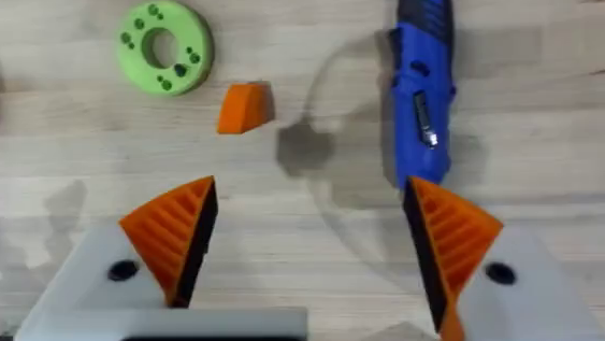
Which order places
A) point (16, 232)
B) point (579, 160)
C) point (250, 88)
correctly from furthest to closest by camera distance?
point (16, 232), point (579, 160), point (250, 88)

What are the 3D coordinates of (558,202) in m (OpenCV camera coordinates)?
(0.241, 0.030, 0.372)

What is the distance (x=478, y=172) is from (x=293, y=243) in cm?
19.5

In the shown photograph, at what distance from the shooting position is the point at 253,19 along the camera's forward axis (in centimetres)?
36.9

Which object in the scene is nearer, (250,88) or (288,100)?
(250,88)

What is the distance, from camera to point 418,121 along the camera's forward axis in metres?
0.329

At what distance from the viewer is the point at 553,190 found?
370 millimetres

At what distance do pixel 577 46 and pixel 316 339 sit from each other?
0.381 meters

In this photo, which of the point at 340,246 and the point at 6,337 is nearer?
the point at 340,246

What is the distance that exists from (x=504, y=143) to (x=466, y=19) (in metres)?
0.118

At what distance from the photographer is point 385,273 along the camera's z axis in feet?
1.334

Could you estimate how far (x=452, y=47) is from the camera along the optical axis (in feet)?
1.081

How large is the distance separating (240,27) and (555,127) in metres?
0.306

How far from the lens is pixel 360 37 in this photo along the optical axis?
36.2cm

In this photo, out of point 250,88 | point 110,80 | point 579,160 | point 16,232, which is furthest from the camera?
point 16,232

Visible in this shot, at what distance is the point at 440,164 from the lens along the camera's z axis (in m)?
0.336

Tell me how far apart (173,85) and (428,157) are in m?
0.242

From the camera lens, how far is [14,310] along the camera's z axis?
472mm

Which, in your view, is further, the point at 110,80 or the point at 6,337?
the point at 6,337

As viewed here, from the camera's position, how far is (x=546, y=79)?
1.151 ft

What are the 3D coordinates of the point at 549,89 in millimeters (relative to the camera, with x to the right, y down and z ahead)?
(222, -73, 352)

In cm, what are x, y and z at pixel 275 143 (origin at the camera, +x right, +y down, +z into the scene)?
(-2.7, -2.7, 39.1)

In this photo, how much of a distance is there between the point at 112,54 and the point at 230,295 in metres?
0.280
